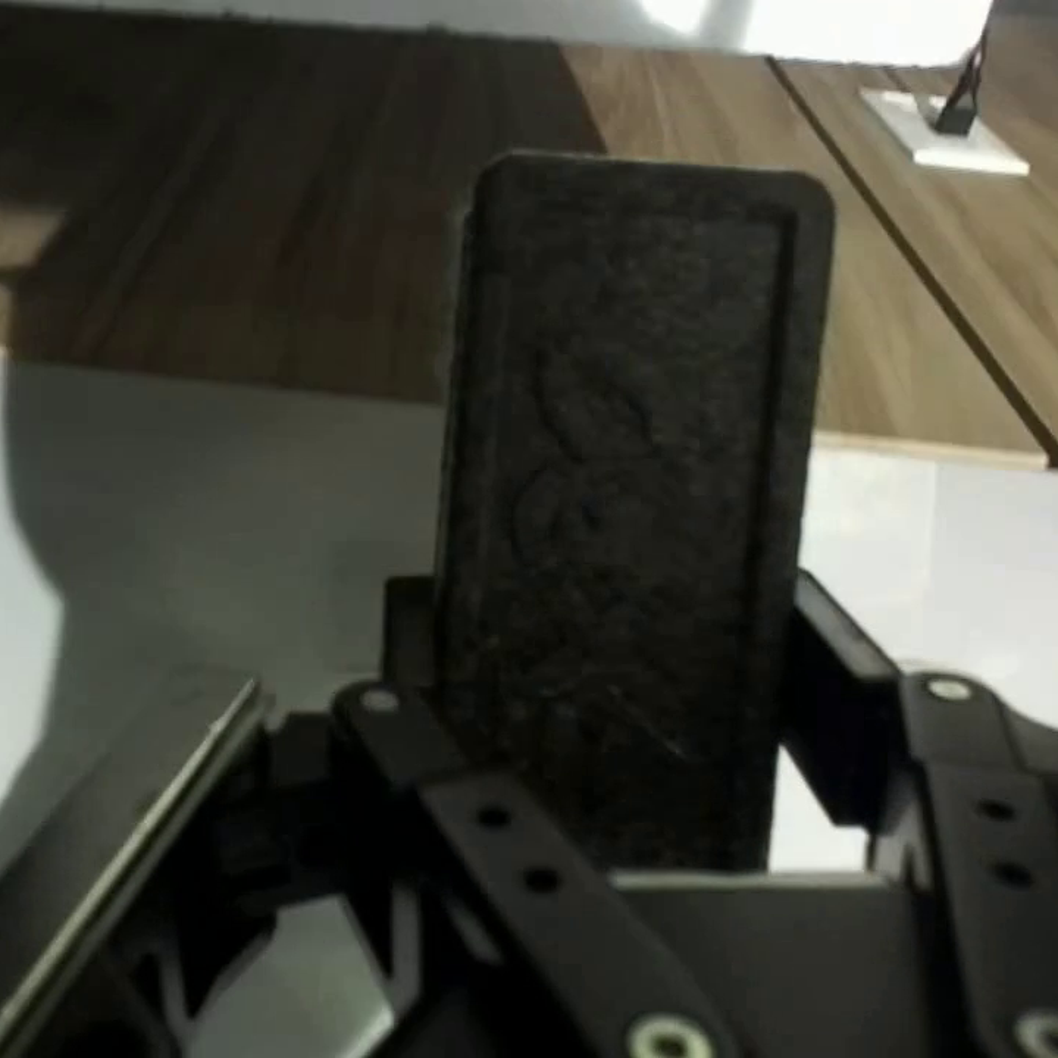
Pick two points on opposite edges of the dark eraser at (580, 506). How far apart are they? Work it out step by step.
Actual span: about 4.9 cm
Endpoints: (440, 492), (801, 530)
Span in the image = sqrt((801 - 440)^2 + (530 - 492)^2) = 363 px
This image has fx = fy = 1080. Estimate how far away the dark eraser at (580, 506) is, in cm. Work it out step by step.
Distance from the camera = focal length * actual span / span in the image = 1080 * 4.9 / 363 = 14.6 cm
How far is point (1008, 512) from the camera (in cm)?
44.5
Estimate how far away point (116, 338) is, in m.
0.485
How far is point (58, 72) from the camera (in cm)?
74.8
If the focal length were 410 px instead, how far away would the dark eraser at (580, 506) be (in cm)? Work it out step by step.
Distance from the camera = focal length * actual span / span in the image = 410 * 4.9 / 363 = 5.5 cm
